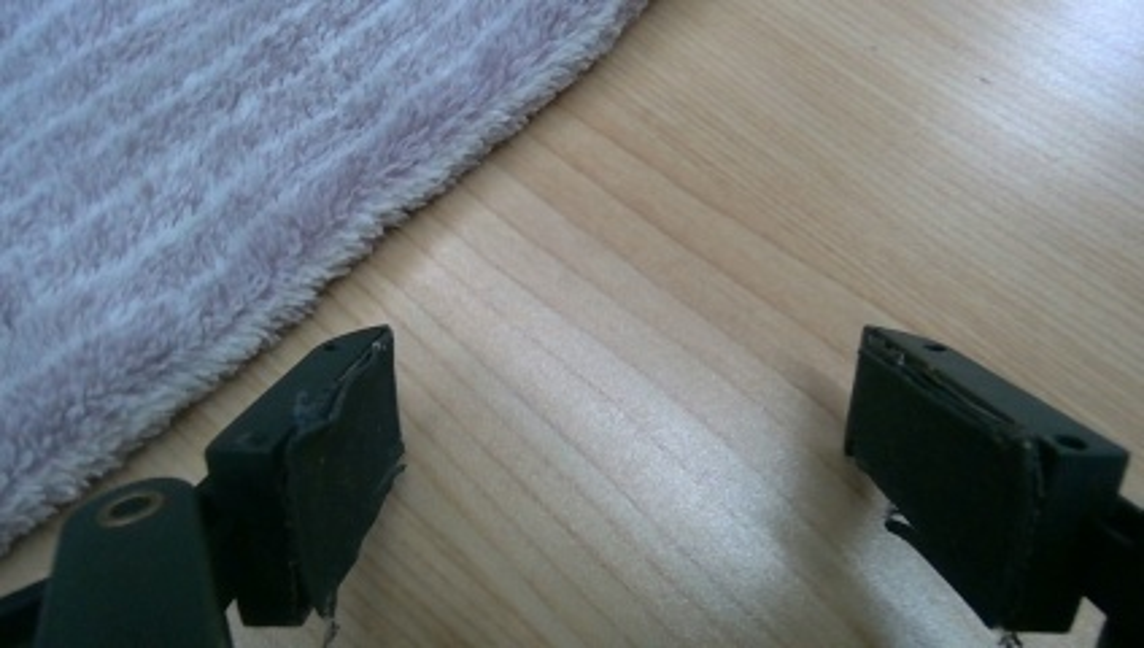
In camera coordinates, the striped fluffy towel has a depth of 12.7cm.
